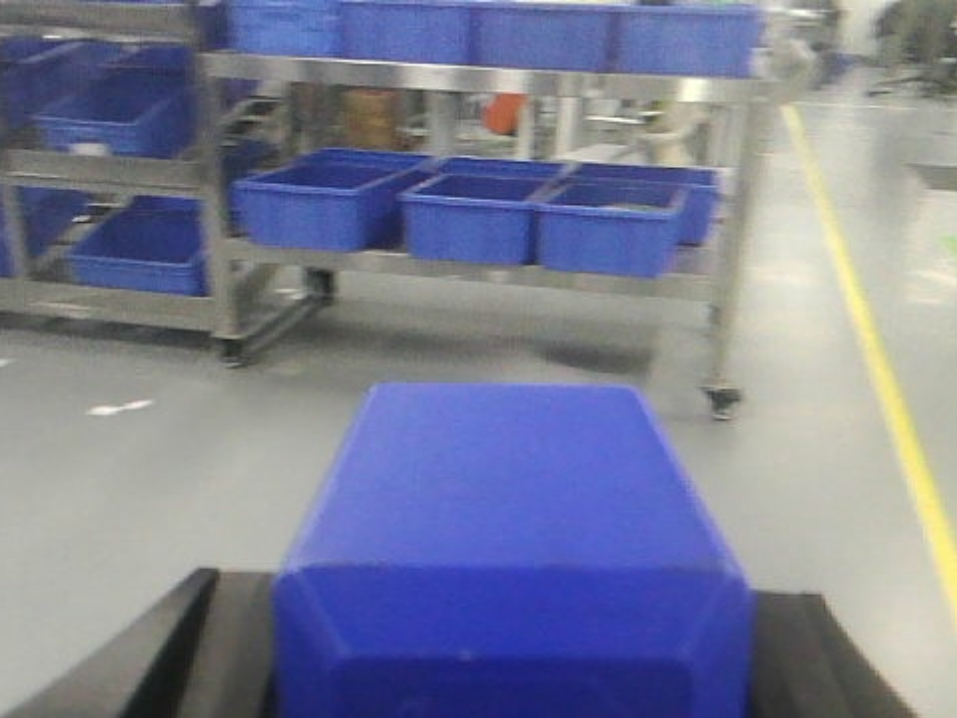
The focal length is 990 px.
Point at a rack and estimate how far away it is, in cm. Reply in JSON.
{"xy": [708, 274], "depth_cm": 253.6}
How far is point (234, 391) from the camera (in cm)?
261.7
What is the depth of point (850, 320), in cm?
331.4
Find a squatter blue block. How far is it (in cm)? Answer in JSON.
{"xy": [513, 597], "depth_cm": 8.8}
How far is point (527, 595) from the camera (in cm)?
8.8
